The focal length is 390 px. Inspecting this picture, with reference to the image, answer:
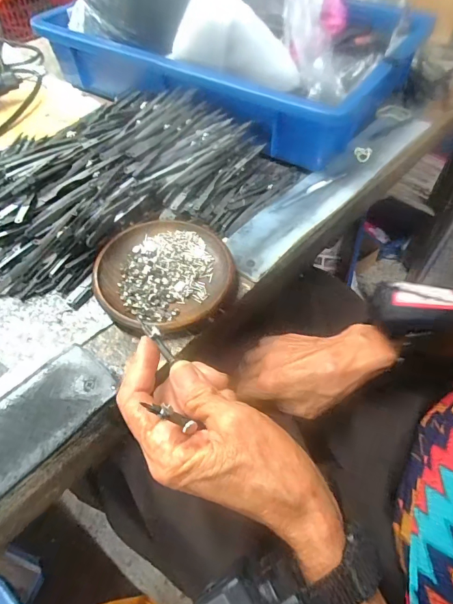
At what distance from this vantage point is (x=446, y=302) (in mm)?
279

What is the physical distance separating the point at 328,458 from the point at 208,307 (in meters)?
0.17

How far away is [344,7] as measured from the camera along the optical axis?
507mm

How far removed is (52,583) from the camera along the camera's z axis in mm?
672

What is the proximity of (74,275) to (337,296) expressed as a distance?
26.1cm

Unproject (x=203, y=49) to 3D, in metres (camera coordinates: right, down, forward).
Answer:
(-0.023, -0.257, 0.417)

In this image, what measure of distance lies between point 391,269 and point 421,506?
1054 millimetres

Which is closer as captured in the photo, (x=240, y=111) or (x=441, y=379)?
(x=441, y=379)

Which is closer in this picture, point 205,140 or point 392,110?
point 205,140

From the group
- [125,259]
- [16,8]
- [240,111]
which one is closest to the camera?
[125,259]

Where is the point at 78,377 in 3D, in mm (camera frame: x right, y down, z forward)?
(-105, 56, 281)

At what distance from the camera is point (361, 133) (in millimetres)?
467

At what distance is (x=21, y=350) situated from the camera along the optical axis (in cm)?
30.8

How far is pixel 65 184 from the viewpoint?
0.36 metres

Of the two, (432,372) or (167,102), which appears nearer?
(432,372)

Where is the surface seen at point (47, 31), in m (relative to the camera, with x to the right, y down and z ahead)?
(-0.216, -0.325, 0.498)

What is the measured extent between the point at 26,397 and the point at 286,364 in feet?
0.65

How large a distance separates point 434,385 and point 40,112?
56.1 centimetres

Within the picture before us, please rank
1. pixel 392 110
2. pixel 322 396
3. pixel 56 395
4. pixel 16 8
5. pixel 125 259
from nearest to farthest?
pixel 56 395, pixel 322 396, pixel 125 259, pixel 392 110, pixel 16 8

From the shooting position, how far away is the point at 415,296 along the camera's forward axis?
0.28m

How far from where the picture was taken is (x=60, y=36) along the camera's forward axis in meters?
0.49

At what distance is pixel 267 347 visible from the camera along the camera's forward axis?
1.196 ft

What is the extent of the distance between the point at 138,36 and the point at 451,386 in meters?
0.49
